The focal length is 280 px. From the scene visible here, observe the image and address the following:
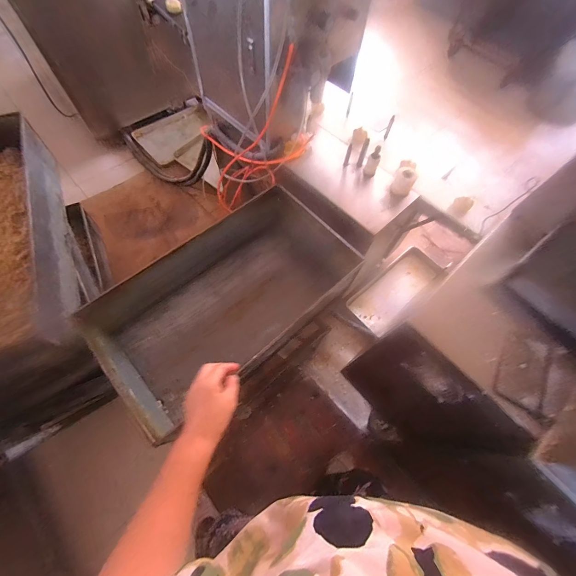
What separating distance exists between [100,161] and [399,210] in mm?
2277

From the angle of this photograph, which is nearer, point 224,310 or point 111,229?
point 224,310

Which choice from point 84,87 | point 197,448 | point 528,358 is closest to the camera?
point 197,448

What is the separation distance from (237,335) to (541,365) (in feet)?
2.970

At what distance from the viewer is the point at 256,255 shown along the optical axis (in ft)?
3.779

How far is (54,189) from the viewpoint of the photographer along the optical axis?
1.099 m

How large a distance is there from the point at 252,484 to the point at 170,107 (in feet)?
8.701

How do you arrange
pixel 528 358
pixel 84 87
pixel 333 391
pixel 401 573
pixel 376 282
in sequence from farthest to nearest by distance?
pixel 84 87 → pixel 376 282 → pixel 333 391 → pixel 528 358 → pixel 401 573

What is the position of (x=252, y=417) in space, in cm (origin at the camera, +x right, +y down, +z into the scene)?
(-15.3, 55.7, 120.9)

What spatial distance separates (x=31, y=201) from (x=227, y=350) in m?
0.802

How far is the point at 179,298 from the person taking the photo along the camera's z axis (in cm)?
105.7

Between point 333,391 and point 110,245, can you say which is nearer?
point 333,391

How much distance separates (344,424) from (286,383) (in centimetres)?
31.1

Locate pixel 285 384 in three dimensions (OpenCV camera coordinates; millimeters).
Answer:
(-11, 437, 1276)

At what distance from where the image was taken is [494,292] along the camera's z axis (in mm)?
621

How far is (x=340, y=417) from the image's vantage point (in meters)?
1.261

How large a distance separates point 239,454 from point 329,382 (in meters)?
0.550

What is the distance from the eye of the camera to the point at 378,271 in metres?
1.732

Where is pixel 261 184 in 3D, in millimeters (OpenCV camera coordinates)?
(-125, -480, 1302)

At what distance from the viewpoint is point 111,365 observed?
0.766 metres

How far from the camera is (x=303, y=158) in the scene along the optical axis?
1.121 m

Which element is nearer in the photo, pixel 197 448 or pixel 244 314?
pixel 197 448

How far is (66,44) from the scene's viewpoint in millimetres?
1757
